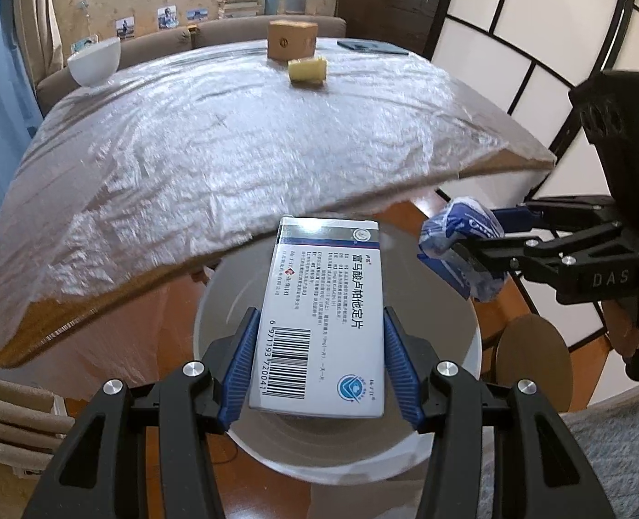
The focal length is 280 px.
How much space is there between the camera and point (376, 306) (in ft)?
0.397

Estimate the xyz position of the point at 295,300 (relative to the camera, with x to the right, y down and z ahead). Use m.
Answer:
(-0.010, 0.018, 0.123)

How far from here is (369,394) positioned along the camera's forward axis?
0.326 feet

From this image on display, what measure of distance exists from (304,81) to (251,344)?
263 mm

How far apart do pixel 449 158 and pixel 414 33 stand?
73.05 inches

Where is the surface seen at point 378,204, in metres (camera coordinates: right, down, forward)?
(0.037, -0.034, 0.170)

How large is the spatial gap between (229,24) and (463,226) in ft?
5.191

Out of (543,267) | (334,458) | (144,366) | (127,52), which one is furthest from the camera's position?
(127,52)

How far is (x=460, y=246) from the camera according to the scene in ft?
0.496

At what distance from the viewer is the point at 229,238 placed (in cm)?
13.6

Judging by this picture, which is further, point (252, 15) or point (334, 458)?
point (252, 15)

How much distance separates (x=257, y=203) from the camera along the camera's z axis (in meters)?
0.150

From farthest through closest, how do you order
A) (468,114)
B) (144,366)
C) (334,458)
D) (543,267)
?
(144,366) > (468,114) > (334,458) > (543,267)

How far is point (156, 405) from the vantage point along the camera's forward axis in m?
0.067

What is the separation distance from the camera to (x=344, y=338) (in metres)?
0.113

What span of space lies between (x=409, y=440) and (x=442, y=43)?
127.4 cm

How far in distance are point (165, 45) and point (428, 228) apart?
1.540 meters

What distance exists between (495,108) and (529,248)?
32.8 cm

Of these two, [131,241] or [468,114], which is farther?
[468,114]

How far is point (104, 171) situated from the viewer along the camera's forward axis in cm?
15.2

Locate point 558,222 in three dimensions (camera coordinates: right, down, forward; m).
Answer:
(0.179, -0.026, 0.154)

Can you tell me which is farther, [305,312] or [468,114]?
[468,114]

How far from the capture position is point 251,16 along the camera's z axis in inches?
42.70
